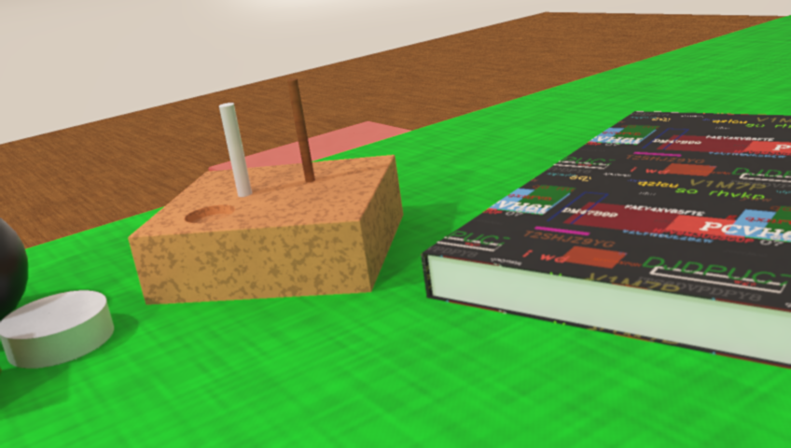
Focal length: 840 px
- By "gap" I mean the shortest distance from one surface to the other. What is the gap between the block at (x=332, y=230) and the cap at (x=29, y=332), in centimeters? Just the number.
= 2.0
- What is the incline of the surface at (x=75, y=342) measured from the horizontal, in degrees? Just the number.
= 90
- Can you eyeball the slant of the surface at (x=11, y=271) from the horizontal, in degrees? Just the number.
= 90
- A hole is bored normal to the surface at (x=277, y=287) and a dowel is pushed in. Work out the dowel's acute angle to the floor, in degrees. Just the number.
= 0
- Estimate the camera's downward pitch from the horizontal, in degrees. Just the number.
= 20
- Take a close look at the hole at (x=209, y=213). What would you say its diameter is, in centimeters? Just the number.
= 2.6
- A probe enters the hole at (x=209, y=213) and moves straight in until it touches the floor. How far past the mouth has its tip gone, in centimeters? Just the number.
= 0.5
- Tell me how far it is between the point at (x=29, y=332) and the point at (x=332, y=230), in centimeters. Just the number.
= 14.3
